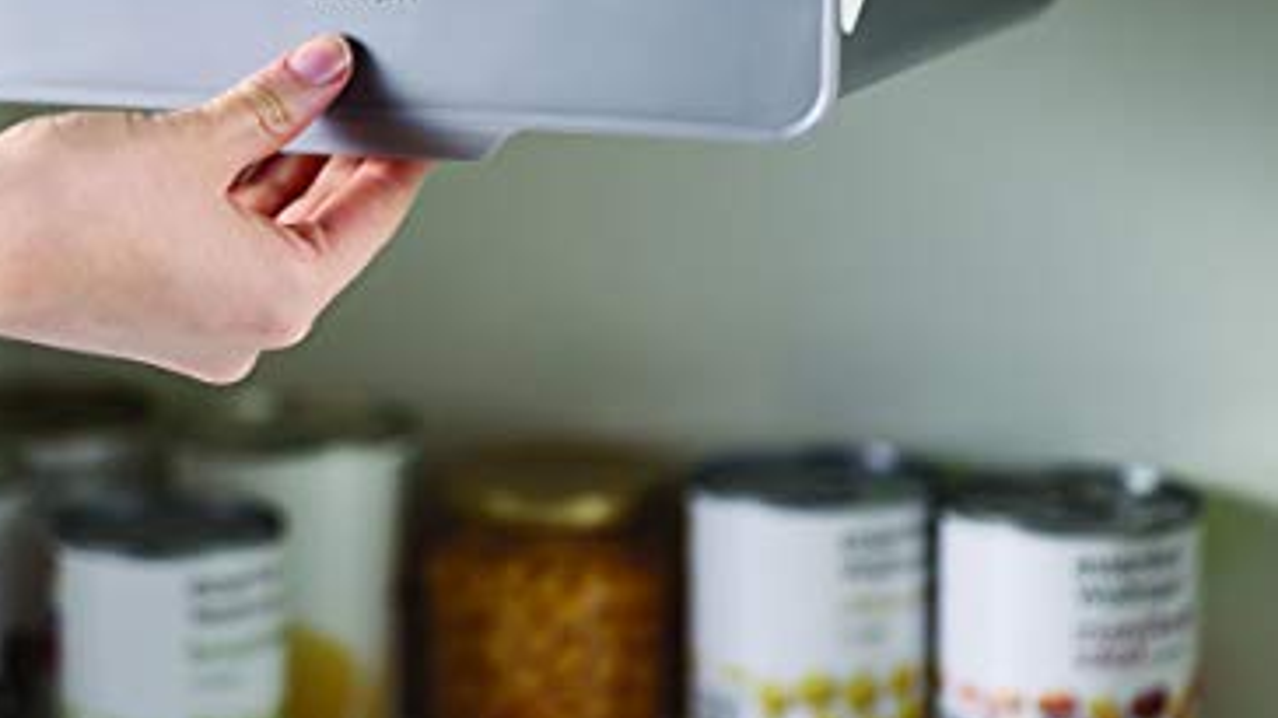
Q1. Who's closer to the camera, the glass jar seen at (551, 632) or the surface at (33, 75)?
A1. The surface at (33, 75)

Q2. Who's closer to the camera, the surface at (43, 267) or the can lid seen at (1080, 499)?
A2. The surface at (43, 267)

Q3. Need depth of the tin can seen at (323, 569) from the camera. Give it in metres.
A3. 1.7 m

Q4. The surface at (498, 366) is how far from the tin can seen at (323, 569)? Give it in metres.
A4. 0.1 m

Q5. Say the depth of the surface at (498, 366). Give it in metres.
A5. 1.7 m

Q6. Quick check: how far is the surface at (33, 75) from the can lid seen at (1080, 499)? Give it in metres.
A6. 0.4 m

